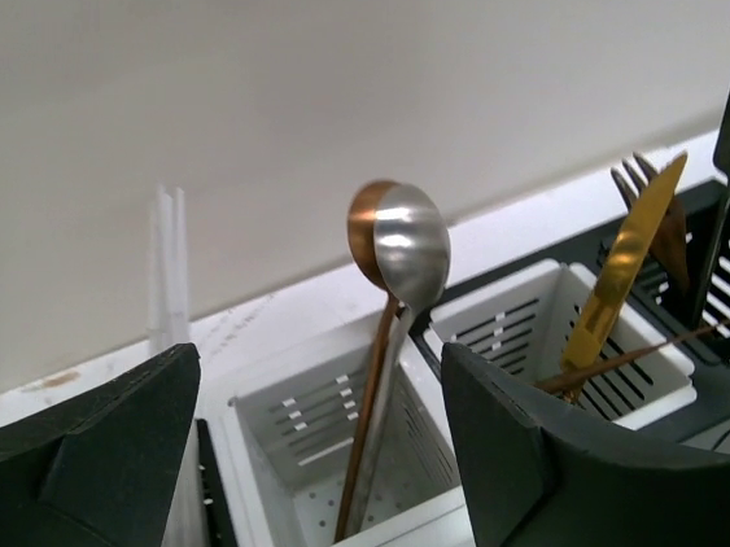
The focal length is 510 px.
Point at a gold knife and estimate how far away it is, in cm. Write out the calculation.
Location: (633, 240)
Endpoints: (573, 370), (669, 164)
Size in pixels = sqrt((669 - 573)^2 + (370 - 164)^2) = 227 px
Real size ≈ 9.6 cm
Depth = focal length * real size / size in pixels = 510 * 9.6 / 227 = 21.6 cm
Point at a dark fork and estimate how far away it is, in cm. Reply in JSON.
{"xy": [725, 148], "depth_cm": 25.5}
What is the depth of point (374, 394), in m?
0.233
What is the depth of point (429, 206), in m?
0.223
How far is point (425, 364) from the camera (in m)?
0.219
